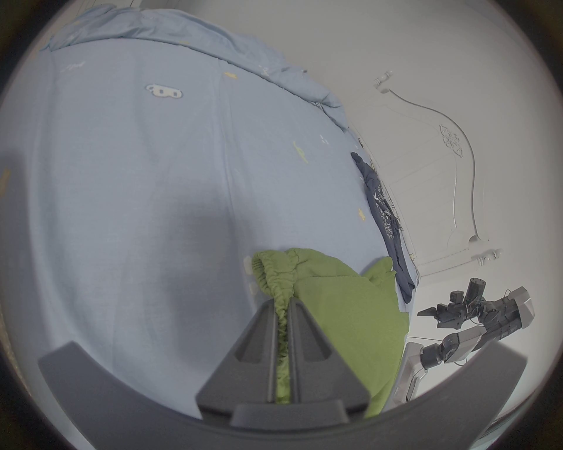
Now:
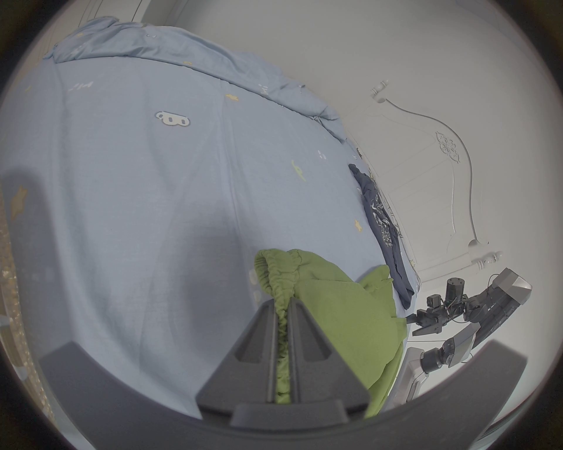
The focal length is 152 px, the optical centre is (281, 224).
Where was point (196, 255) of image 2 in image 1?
[180, 237]
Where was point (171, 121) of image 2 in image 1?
[161, 93]
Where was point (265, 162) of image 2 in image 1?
[264, 140]
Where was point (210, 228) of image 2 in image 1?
[198, 206]
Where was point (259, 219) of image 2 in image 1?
[257, 198]
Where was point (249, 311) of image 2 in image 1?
[243, 306]
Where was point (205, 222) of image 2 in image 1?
[193, 199]
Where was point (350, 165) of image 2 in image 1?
[352, 153]
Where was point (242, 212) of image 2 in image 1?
[238, 189]
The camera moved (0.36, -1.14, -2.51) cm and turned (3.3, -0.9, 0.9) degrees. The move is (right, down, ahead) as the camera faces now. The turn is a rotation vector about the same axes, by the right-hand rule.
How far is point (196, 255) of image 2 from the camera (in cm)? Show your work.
Match in image 1: (180, 237)
Lens distortion: too large to triangulate
Estimated depth ~ 12.5 cm
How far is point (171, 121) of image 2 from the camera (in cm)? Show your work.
Match in image 1: (161, 93)
Lens distortion: too large to triangulate
Estimated depth ~ 15.8 cm
